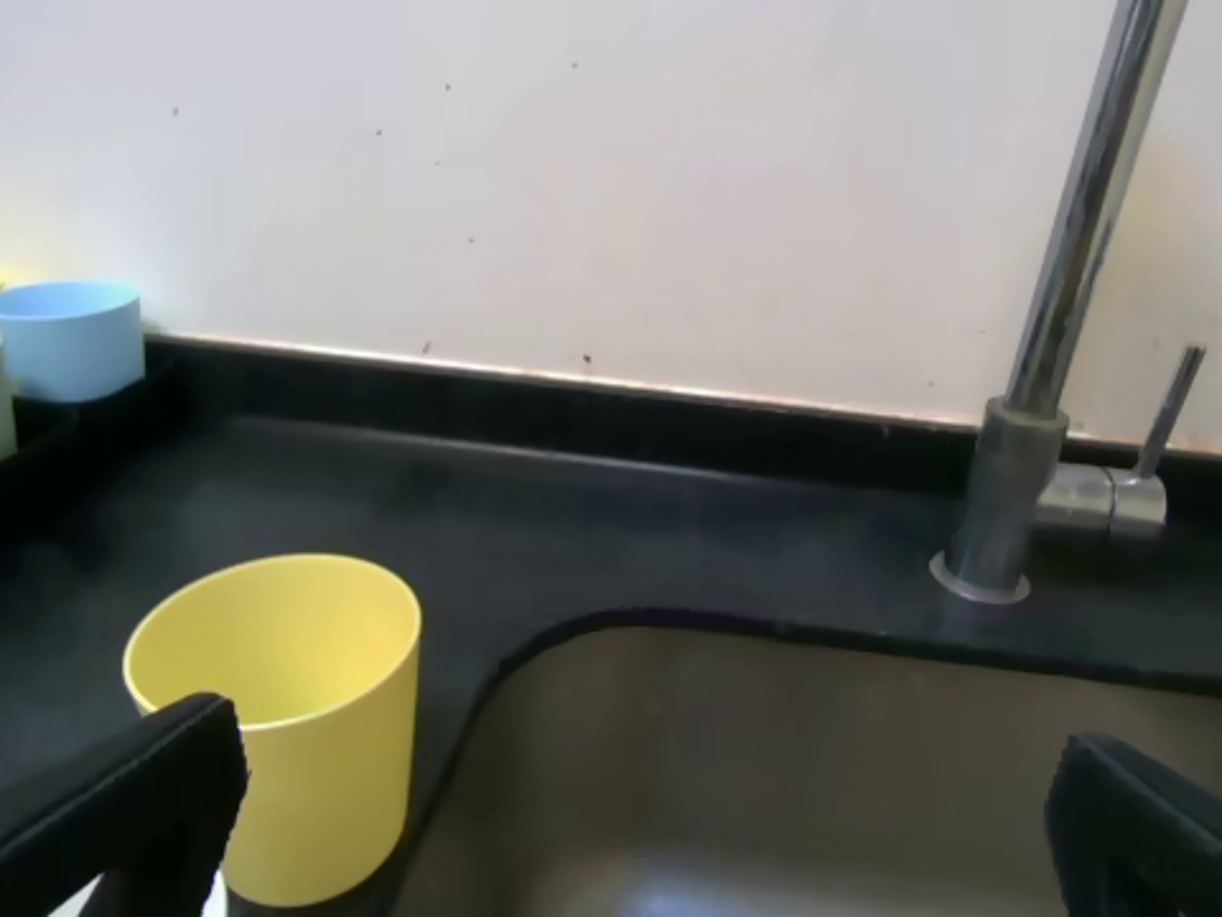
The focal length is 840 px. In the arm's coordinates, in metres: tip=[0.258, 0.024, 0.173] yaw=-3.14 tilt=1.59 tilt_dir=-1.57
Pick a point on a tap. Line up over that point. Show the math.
Tap: at (1067, 255)
Going straight down, the gripper lands: below the picture
Error right in the picture ≈ 0.170 m
Error up in the picture ≈ 0.279 m
Picture right, in the arm's axes = (cos(yaw), sin(yaw)) = (cos(-3.14), sin(-3.14)) = (-1.000, -0.002)
Picture up, in the arm's axes = (-sin(yaw), cos(yaw)) = (0.002, -1.000)
Move = error right × picture right + error up × picture up = 0.170 × (-1.000, -0.002) + 0.279 × (0.002, -1.000) = (-0.169, -0.279) m
Target = tip + move = (0.258, 0.024) + (-0.169, -0.279) = (0.089, -0.255) m
Length of the move = √((-0.169)² + (-0.279)²) = 0.326 m
Lined up before moving (within 0.02 m)? 0.326 ≥ 0.02, so no
